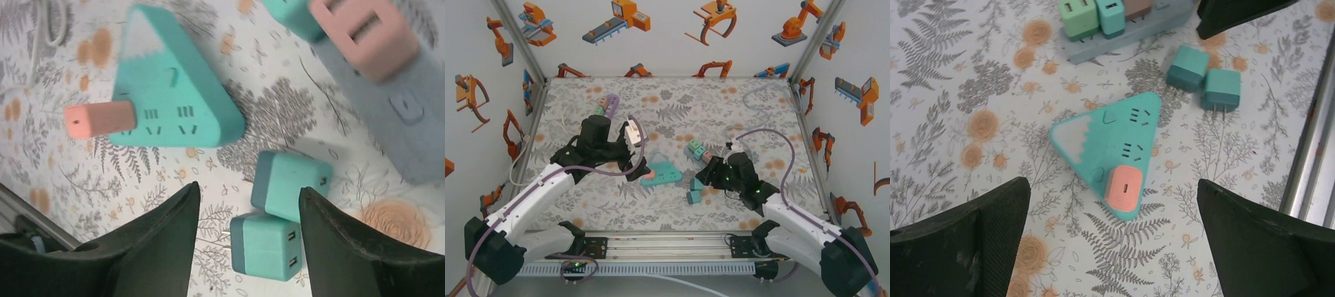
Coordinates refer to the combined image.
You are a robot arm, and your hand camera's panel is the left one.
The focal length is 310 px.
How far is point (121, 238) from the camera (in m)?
0.082
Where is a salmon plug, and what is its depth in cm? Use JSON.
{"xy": [96, 119], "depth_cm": 24.6}
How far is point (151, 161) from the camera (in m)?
0.318
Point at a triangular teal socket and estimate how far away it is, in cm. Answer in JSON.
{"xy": [168, 83], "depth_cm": 23.8}
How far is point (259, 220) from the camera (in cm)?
21.3
